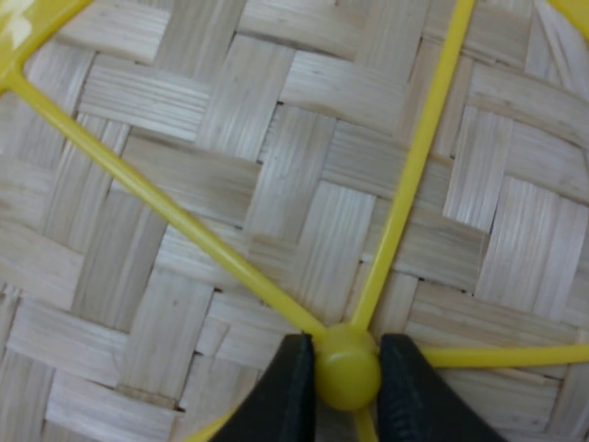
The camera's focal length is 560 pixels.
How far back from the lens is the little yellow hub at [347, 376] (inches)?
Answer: The depth is 4 inches.
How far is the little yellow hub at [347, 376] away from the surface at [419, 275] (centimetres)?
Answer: About 3 centimetres apart.
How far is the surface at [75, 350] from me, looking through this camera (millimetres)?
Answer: Close to 121 millimetres.
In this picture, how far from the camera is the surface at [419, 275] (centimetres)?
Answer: Maybe 12 centimetres.
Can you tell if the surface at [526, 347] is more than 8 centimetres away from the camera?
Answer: Yes
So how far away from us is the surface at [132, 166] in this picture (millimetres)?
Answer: Close to 118 millimetres.
